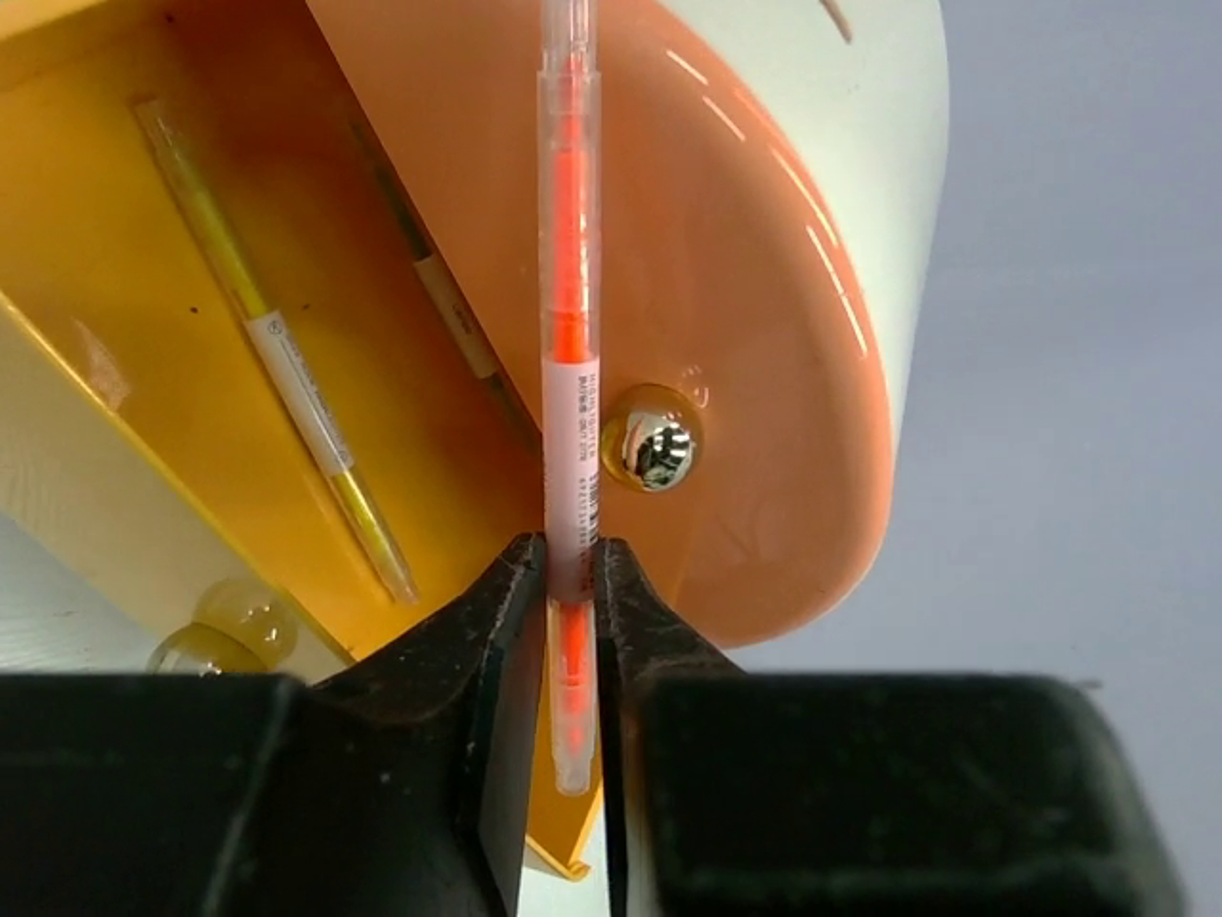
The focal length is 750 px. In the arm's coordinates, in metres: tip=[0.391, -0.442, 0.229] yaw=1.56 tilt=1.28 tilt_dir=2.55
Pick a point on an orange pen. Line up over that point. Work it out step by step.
Orange pen: at (569, 239)
Spot straight below the gripper: (234, 535)
Error right in the image ~ -0.031 m, after correcting for the viewing angle (in raw pixels, the point is right of the landing spot)
Error up in the image ~ 0.051 m
Image right, in the arm's axes = (cos(yaw), sin(yaw)) = (cos(1.56), sin(1.56)) = (0.011, 1.000)
Image up, in the arm's axes = (-sin(yaw), cos(yaw)) = (-1.000, 0.011)
Move = error right * image right + error up * image up = -0.031 * (0.011, 1.000) + 0.051 * (-1.000, 0.011) = (-0.051, -0.030) m
Goal = tip + move = (0.391, -0.442) + (-0.051, -0.030) = (0.340, -0.472) m
Distance to move = sqrt((-0.051)**2 + (-0.030)**2) = 0.059 m
Lined up before the move (within 0.02 m)? 0.059 >= 0.02, so no
